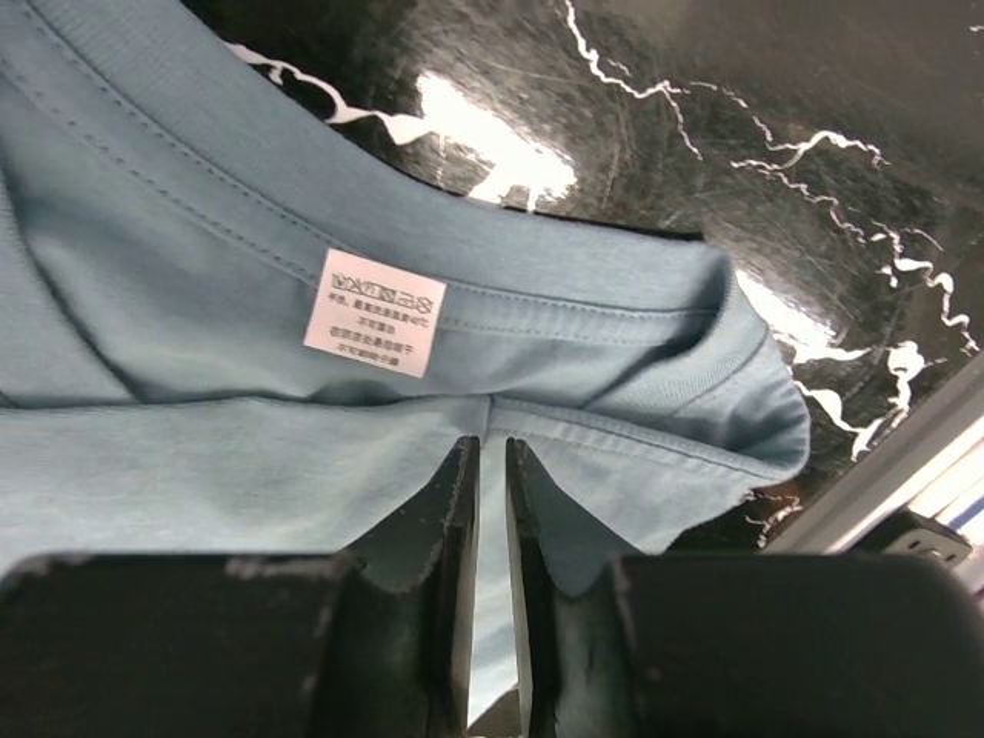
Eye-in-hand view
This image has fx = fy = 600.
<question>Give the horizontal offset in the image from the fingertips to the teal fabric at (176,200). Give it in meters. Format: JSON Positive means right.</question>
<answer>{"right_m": -0.059}</answer>
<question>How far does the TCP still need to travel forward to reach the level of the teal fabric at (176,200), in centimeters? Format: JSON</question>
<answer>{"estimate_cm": 1.6}</answer>
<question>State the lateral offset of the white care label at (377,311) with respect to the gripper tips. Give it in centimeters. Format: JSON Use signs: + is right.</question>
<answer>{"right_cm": -2.5}</answer>
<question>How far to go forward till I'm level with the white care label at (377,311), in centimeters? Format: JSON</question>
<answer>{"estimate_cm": 1.7}</answer>
